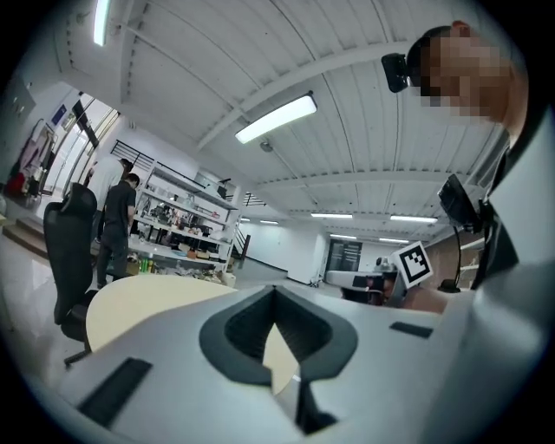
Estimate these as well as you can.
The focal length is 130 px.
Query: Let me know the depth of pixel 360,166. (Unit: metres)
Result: 1.993 metres.
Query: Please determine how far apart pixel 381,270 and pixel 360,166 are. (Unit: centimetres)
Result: 245.6 centimetres.
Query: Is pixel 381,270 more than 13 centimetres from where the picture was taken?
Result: Yes.
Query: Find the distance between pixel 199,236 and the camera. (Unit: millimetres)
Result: 2180 millimetres.
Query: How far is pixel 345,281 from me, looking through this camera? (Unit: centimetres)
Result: 19.4 centimetres.
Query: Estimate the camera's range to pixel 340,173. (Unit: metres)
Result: 2.321 metres.
